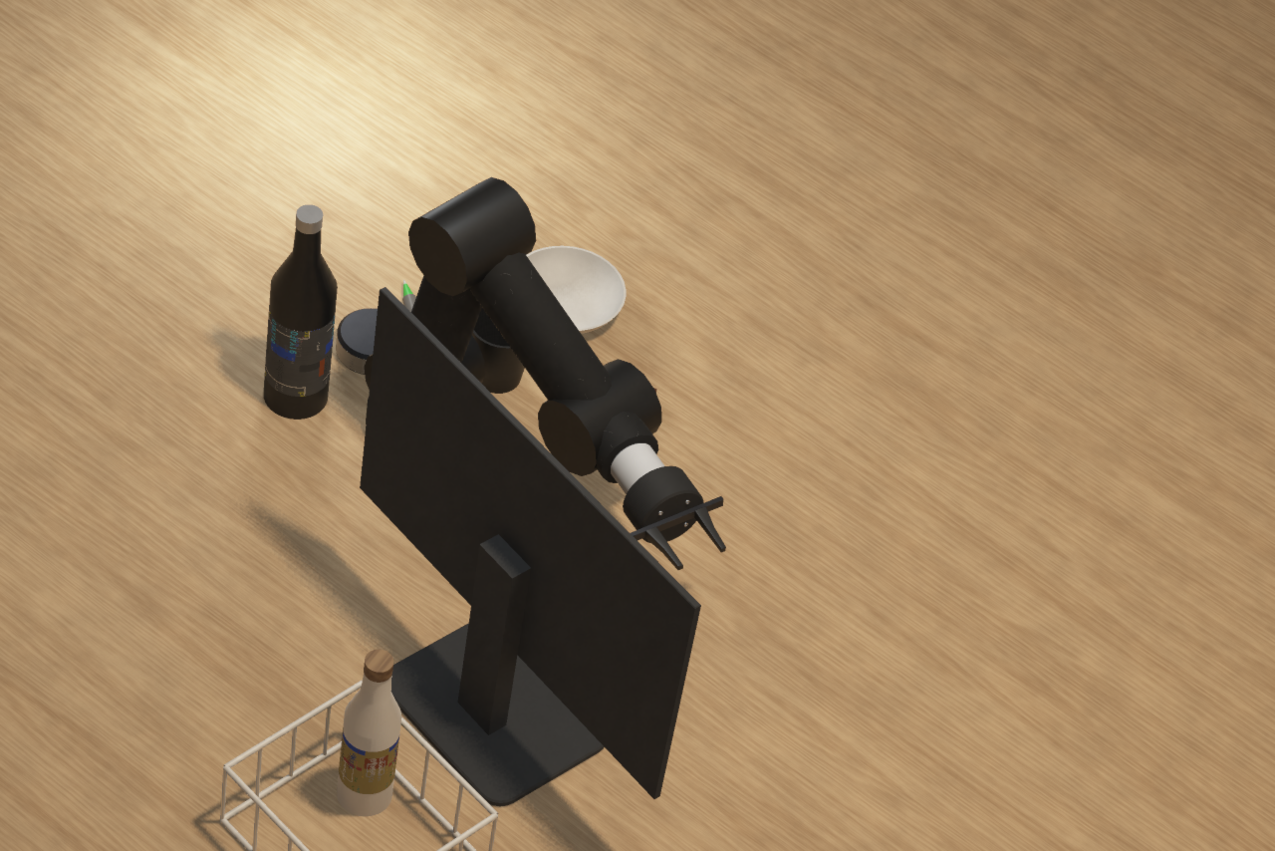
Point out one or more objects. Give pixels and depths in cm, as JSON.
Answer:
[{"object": "bowl", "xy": [581, 284], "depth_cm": 435.9}, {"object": "monitor", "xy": [529, 578], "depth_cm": 370.1}]

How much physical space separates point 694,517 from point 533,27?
1008mm

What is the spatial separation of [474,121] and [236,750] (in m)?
1.047

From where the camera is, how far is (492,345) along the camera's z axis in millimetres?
4152

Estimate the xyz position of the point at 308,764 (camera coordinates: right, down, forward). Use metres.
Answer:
(-0.354, 0.365, 3.822)

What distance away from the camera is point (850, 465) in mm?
4220

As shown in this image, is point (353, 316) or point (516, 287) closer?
point (516, 287)

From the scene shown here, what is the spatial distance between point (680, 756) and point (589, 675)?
25.4 centimetres

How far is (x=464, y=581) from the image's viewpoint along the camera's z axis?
12.546 feet

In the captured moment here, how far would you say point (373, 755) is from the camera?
3716mm

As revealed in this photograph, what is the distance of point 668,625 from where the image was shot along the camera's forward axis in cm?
351.5

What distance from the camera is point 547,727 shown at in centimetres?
389.2

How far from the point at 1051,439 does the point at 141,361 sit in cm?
109.2

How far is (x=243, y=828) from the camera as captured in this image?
12.354ft

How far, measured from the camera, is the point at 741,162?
454.8 cm

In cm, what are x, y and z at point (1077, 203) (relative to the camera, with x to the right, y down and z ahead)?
(56.6, -28.5, 457.4)

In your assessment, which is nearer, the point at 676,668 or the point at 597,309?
the point at 676,668

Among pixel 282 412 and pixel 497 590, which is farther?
pixel 282 412
